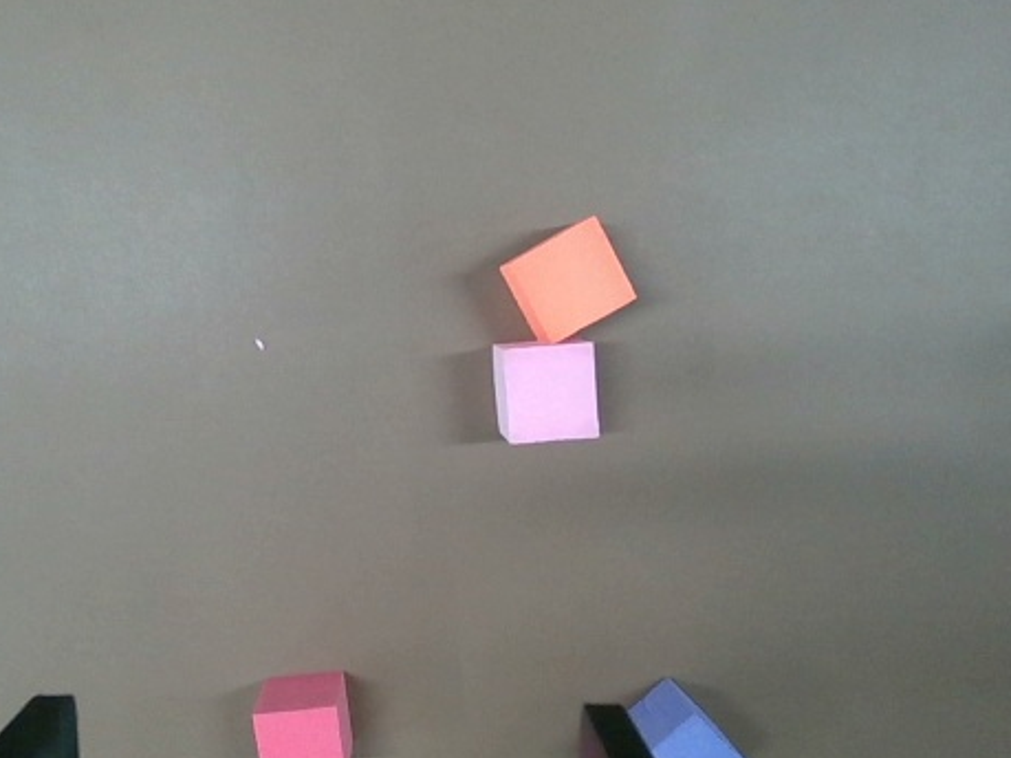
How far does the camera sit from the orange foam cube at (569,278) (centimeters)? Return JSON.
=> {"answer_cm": 54.7}
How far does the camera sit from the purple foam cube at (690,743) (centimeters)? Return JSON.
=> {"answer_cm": 60.2}
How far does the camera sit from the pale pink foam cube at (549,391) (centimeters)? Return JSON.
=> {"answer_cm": 55.8}
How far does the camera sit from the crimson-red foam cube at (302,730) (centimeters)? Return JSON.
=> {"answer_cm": 59.9}
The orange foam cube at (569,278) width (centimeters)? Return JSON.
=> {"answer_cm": 7.2}
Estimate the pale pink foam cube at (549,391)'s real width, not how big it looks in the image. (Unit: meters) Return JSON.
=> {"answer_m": 0.064}
